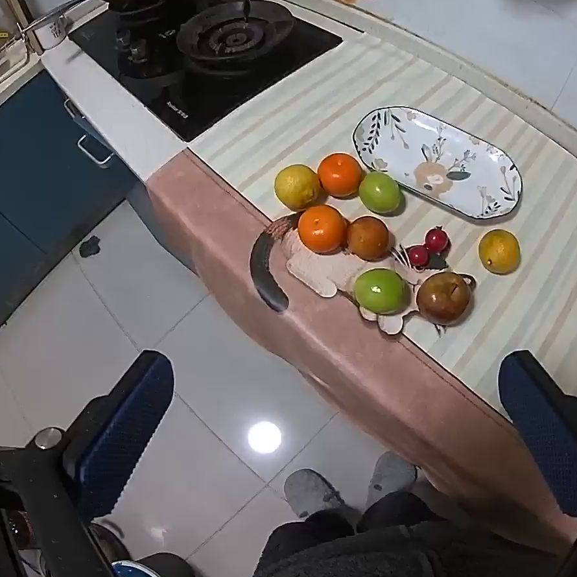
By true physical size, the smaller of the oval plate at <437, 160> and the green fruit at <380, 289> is the green fruit.
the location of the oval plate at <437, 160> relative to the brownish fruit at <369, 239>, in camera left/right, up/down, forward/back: 119 mm to the right, 124 mm up and 112 mm forward
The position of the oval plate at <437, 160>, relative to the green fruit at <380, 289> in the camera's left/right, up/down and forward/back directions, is 109 mm to the right, 183 mm up and 142 mm forward.
